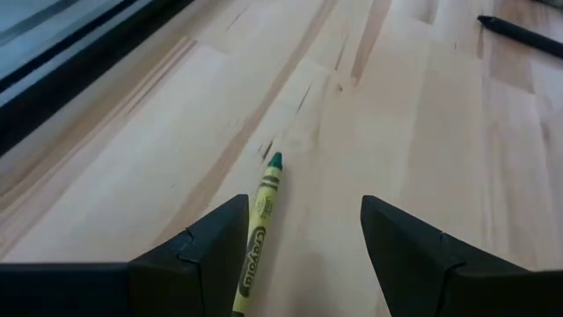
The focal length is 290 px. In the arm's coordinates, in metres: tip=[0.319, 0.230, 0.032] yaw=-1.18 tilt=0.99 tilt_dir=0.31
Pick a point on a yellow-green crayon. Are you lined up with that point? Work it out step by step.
Yellow-green crayon: at (260, 212)
Spot straight below the gripper: (298, 238)
Offset right in the picture ≈ -0.018 m
Offset up in the picture ≈ 0.009 m
Picture right, in the arm's axes = (cos(yaw), sin(yaw)) = (cos(-1.18), sin(-1.18)) = (0.381, -0.925)
Picture up, in the arm's axes = (-sin(yaw), cos(yaw)) = (0.925, 0.381)
Move = offset right * picture right + offset up * picture up = -0.018 * (0.381, -0.925) + 0.009 * (0.925, 0.381) = (0.001, 0.020) m
New position = tip + move = (0.319, 0.230) + (0.001, 0.020) = (0.320, 0.250) m
Length of the move = sqrt(0.001^2 + 0.020^2) = 0.02002 m
Lined up (within 0.02 m)? 0.02002 >= 0.02, so no
